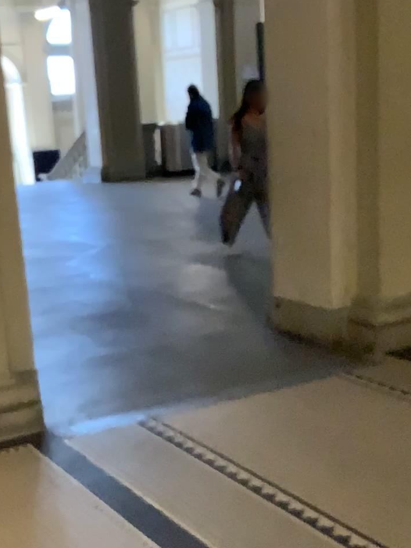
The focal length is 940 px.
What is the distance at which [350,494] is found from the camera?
10.5 feet

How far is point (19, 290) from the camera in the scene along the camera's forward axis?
4.19 meters

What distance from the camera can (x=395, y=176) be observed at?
5.05 metres

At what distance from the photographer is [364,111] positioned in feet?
16.5

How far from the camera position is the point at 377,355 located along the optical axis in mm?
4880

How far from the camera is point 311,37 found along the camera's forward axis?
16.7ft

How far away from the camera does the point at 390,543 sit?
9.33ft

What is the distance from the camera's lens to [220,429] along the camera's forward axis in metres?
3.96

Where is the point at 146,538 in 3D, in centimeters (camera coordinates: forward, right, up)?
(297, -19, -85)

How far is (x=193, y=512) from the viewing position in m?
3.15

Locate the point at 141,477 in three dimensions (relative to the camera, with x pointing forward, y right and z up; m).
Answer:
(3.49, -0.24, -0.77)
